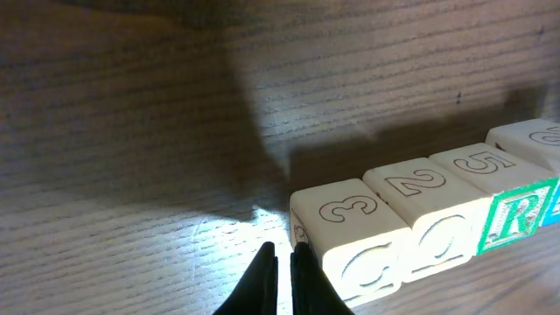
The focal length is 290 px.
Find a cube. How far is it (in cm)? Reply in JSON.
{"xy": [442, 206], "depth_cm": 8.8}
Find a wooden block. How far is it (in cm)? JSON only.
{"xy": [356, 233], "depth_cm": 8.3}
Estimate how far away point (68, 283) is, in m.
0.093
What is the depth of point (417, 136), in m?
0.110
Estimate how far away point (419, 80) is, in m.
0.099
